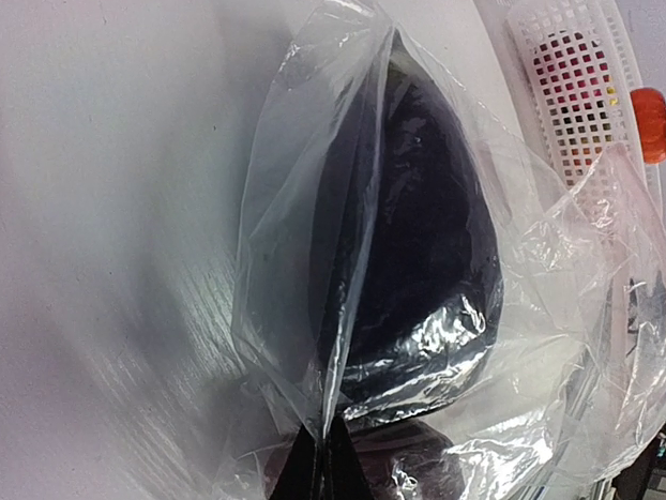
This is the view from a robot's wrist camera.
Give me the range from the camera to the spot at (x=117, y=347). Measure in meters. From the lens, the spot at (x=117, y=347) is about 0.115 m away.
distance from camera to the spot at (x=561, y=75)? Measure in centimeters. In camera coordinates, the spot at (x=561, y=75) has a depth of 26.9 cm.
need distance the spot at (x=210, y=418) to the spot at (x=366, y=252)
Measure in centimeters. From the spot at (x=210, y=418) to the spot at (x=366, y=252) it is 9.6 cm.
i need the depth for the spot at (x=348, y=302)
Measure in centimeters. From the viewpoint of this photo, the spot at (x=348, y=302) is 10.7 cm away.
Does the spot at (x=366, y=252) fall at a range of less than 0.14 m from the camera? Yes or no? Yes.
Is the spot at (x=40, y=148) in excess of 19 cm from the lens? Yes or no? No.
